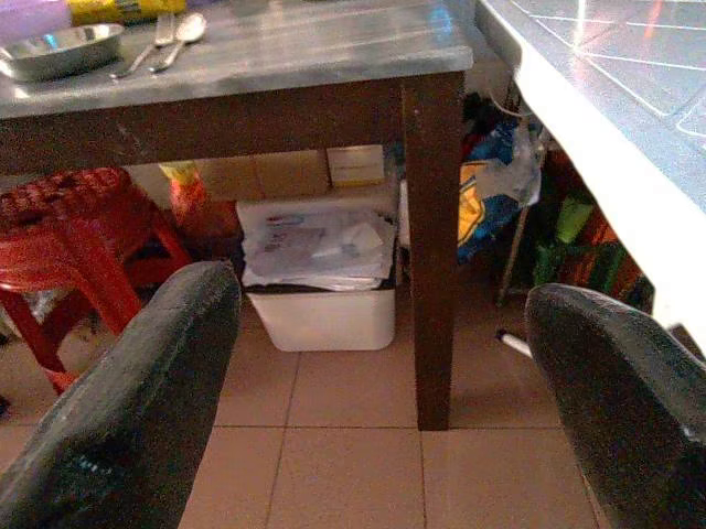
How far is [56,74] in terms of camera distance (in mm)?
499

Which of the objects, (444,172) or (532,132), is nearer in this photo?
(444,172)

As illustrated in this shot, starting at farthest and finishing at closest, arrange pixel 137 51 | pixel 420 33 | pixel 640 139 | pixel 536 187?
1. pixel 536 187
2. pixel 137 51
3. pixel 420 33
4. pixel 640 139

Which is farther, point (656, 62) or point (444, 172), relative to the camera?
point (444, 172)

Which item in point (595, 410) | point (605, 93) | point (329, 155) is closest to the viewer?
point (595, 410)

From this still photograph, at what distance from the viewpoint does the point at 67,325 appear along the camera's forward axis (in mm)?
1035

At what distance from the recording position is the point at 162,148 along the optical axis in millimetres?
511

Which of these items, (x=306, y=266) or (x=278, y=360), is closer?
(x=306, y=266)

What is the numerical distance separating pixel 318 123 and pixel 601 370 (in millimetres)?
446

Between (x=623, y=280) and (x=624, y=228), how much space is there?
0.840m

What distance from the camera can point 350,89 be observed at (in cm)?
45.1

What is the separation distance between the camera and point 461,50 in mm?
410

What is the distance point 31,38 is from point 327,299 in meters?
0.620

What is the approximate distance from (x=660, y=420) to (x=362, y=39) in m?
0.491

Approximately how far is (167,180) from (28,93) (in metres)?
0.680

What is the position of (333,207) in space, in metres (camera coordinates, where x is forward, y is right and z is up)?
(1.047, -0.058, 0.128)

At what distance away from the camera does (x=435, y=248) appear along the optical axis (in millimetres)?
578

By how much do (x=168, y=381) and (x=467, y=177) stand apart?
31.64 inches

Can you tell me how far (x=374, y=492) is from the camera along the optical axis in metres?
0.814

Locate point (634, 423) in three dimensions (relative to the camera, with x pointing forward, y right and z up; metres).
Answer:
(0.067, 0.042, -0.025)

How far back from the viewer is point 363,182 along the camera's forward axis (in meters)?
1.078

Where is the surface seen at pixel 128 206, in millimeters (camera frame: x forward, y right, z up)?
(854, -443, 107)

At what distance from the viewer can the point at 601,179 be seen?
25.5 centimetres
